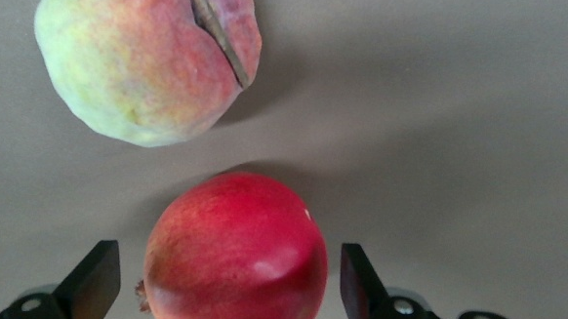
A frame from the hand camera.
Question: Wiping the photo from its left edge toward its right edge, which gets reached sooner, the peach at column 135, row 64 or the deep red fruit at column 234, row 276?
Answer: The peach.

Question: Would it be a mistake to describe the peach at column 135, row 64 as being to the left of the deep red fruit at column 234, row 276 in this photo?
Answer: No.

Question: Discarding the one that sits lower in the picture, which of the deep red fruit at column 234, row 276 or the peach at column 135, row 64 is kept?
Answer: The peach.

